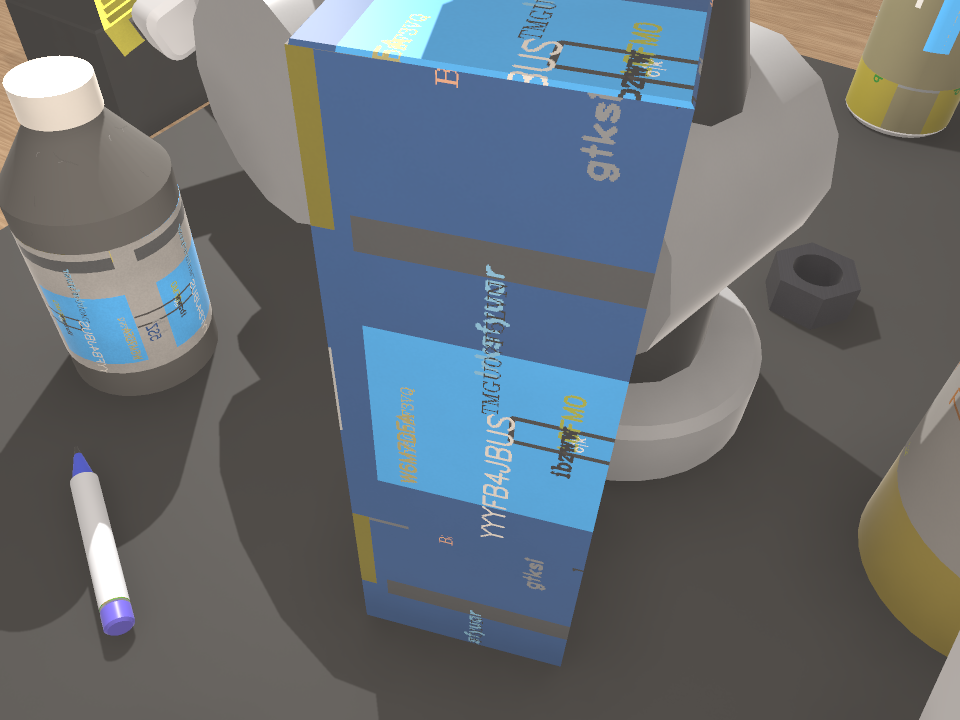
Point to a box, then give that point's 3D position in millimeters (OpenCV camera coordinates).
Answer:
(487, 281), at (2, -16, 173)

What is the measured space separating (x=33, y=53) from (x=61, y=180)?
156.7 cm

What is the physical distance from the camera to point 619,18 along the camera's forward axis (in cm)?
15.6

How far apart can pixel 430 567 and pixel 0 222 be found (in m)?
1.481

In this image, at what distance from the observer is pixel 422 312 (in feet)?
0.606

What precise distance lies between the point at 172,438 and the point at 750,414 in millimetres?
253

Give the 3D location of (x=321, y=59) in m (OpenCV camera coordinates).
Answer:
(-0.028, -0.053, 0.147)

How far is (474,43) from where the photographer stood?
14.7 centimetres

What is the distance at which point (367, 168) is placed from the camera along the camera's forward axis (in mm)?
161

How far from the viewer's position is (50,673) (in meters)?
0.285

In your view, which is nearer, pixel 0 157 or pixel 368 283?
pixel 368 283

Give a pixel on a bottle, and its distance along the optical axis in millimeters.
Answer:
[103, 233], 309 millimeters

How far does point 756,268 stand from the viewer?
0.445 meters

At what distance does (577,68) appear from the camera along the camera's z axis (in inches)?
5.58

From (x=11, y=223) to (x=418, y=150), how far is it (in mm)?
227

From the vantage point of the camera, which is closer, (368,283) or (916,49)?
(368,283)

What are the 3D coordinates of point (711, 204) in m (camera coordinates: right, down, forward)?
(0.073, -0.049, 0.261)

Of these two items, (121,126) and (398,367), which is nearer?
(398,367)

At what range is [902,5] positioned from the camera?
494 millimetres
